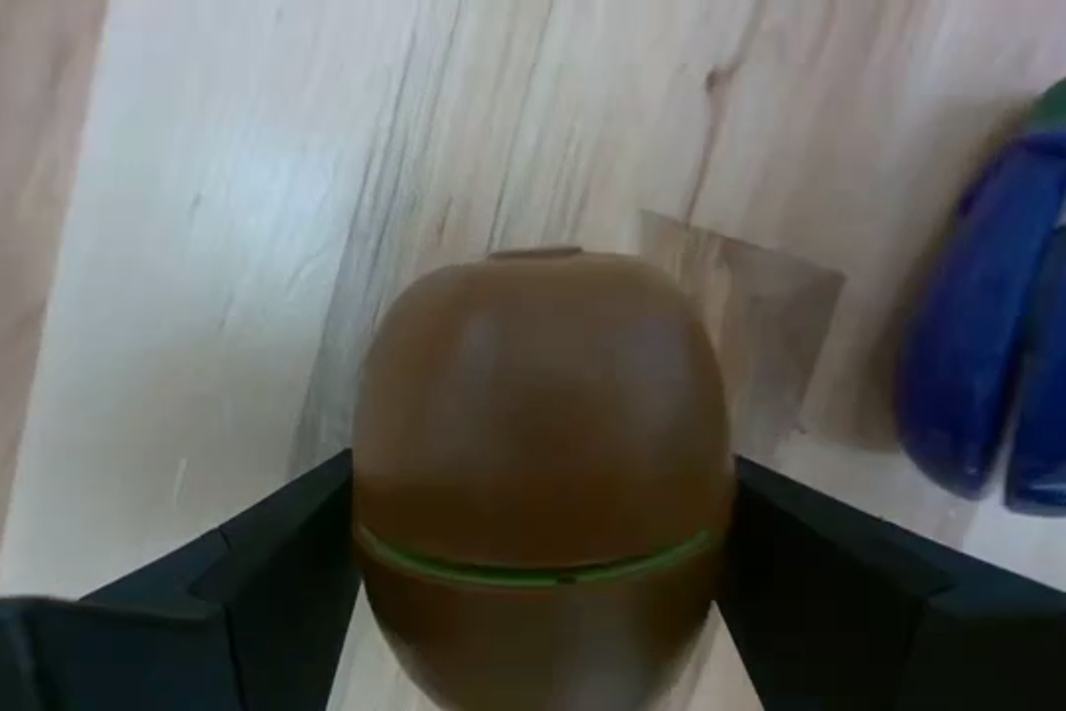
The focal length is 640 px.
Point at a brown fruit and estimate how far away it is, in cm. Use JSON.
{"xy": [539, 465], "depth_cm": 7.1}
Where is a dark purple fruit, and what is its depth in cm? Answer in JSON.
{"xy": [1001, 338], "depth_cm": 9.3}
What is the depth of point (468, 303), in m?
0.076
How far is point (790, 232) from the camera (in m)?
0.113
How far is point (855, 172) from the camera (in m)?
0.113
